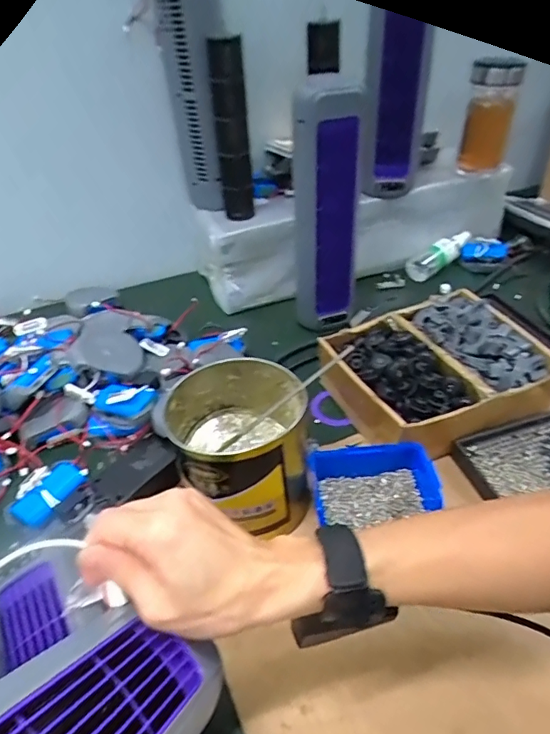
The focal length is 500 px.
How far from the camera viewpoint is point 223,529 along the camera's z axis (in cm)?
29.2

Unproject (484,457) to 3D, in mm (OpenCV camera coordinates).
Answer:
(211, 91, 503)

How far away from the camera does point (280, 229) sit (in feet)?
2.14

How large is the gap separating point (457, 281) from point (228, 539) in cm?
65.6

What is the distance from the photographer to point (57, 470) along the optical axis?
20.19 inches

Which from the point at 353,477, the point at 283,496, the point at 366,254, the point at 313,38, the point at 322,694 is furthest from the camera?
the point at 366,254

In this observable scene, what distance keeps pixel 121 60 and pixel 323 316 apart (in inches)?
17.32

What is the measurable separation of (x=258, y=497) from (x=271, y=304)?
0.39 m

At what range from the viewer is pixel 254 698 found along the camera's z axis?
1.184 feet

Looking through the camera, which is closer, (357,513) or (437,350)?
(357,513)

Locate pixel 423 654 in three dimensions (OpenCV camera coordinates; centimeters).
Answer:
(11.0, 21.2, 36.9)

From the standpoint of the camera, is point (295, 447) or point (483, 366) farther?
point (483, 366)

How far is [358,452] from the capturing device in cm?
47.9

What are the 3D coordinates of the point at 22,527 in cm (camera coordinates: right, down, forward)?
(-23.6, 15.0, 46.7)

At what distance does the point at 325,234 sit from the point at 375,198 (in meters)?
0.19

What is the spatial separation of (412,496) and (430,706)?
166 mm

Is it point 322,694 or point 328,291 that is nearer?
point 322,694

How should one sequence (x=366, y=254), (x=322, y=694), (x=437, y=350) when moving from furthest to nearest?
(x=366, y=254)
(x=437, y=350)
(x=322, y=694)

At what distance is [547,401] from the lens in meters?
0.56

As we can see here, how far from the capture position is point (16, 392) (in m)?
0.54

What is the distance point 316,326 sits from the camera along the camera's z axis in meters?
0.71

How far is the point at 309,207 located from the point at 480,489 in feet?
1.21

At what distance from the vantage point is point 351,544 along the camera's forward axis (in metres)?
0.30
